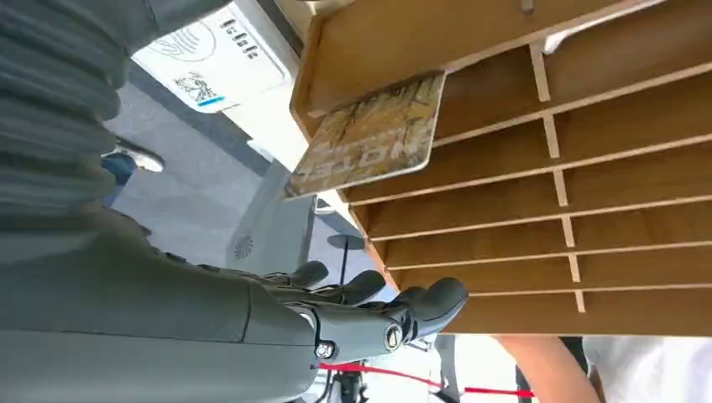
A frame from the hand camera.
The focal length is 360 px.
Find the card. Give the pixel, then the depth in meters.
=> x=369, y=138, 0.126 m
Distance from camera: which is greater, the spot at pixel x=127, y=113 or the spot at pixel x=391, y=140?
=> Comparing the spot at pixel x=391, y=140 and the spot at pixel x=127, y=113, the more distant object is the spot at pixel x=127, y=113.
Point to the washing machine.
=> There isn't a washing machine in this view.
